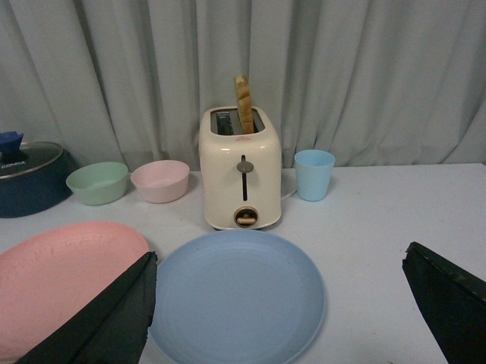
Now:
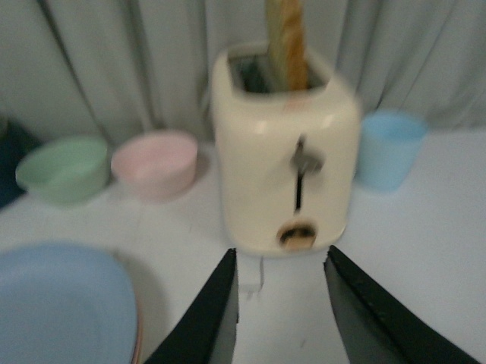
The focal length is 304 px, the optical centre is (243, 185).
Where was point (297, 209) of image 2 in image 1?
[244, 199]
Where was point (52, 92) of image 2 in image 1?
[95, 130]
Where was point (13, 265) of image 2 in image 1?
[68, 233]
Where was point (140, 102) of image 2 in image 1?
[153, 139]
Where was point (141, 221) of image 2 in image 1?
[149, 214]
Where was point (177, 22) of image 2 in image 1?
[181, 91]
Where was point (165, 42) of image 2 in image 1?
[172, 102]
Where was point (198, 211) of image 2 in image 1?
[187, 209]
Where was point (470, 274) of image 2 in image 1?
[352, 245]
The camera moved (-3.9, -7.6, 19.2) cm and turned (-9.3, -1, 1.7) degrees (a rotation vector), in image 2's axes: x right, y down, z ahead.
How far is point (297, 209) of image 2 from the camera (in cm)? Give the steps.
In image 1: (244, 199)
Lens distortion: small
Corrected for the turn = (244, 199) rotated by (9.3, 1, -1.7) degrees = (249, 149)
Parallax in y = 149 - 209 = -60 px
Pixels from centre = 149 - 185 = -36 px
Depth = (focal length * move down - pixels from centre * move ahead) / parallax = (304 * (-7.6) - (-36) * 19.2) / (-60) = (-2310.4 - (-691.2)) / (-60) = -1619.2 / (-60) = 27.0 cm
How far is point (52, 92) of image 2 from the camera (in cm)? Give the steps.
In image 1: (95, 130)
Lens distortion: small
Corrected for the turn = (95, 130) rotated by (9.3, 1, -1.7) degrees = (93, 82)
Parallax in x = 93 - 52 = 41 px
Pixels from centre = 93 - 243 = -150 px
Depth = (focal length * move right - pixels from centre * move ahead) / parallax = (304 * (-3.9) - (-150) * 19.2) / 41 = (-1185.6 - (-2880)) / 41 = 1694.4 / 41 = 41.3 cm
